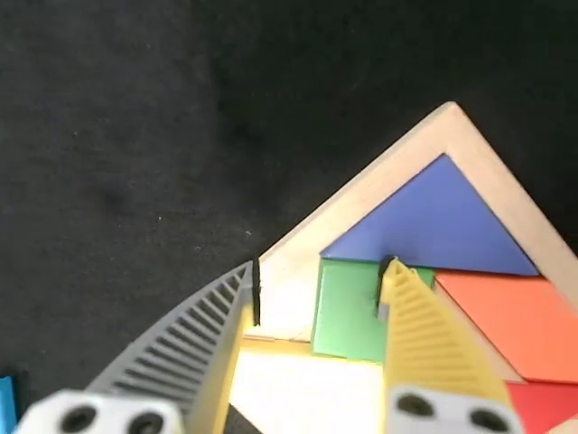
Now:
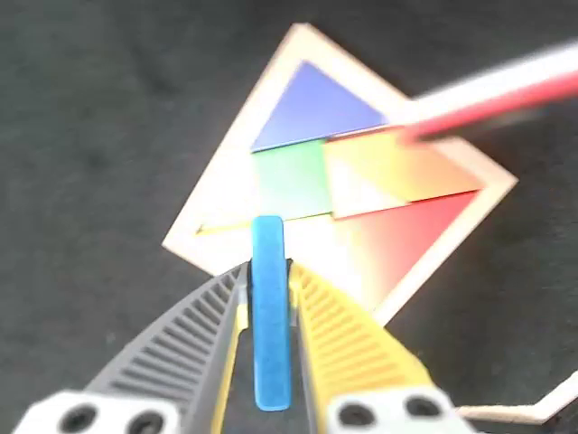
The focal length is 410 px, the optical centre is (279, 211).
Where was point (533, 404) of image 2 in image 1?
out of view
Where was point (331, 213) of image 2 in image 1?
hidden
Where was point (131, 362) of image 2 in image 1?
on the gripper
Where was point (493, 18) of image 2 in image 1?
out of view
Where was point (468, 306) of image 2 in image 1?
out of view
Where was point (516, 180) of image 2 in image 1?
out of view
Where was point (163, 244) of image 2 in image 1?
hidden
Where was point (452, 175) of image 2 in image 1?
out of view
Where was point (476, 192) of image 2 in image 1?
out of view
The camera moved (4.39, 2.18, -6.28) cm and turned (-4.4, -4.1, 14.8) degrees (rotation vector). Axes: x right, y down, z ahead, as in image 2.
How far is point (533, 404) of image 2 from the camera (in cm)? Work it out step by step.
Same point in image 1: out of view, so can't triangulate
Depth by eye: about 23.9 cm
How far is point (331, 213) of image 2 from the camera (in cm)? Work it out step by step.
Same point in image 1: hidden, so can't triangulate
Depth by eye: about 20.0 cm
